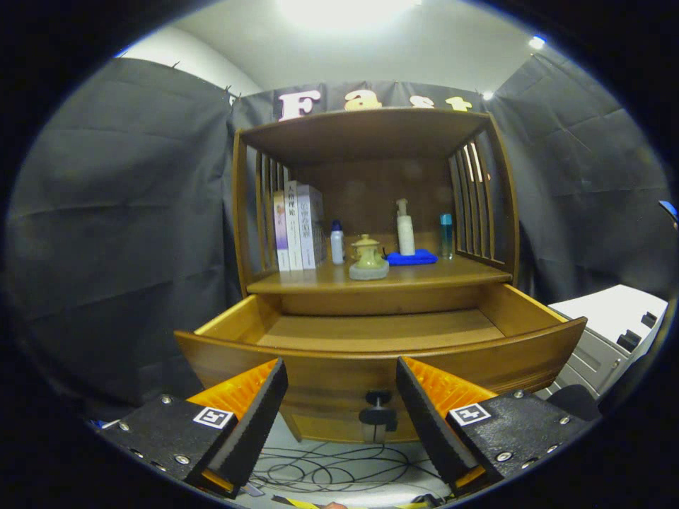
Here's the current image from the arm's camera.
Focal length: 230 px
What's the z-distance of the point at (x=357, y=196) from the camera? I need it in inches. I'd estimate 28.4 in.
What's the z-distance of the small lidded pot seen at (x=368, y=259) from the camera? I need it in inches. I'd estimate 17.9 in.
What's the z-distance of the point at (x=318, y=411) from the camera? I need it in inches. I'd estimate 7.8 in.
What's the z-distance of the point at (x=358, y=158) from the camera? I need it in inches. I'd estimate 26.4 in.
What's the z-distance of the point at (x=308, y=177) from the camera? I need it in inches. I'd estimate 29.0 in.
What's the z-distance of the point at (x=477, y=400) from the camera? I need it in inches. I'd estimate 2.8 in.
